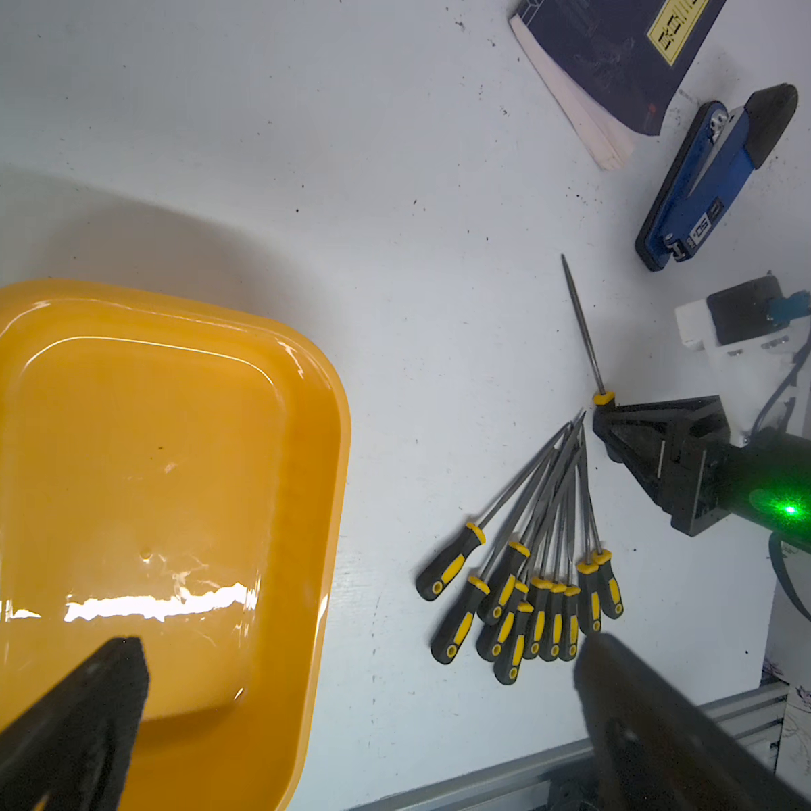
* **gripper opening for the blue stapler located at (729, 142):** 6.0 centimetres
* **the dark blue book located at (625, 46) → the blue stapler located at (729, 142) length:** 12.0 centimetres
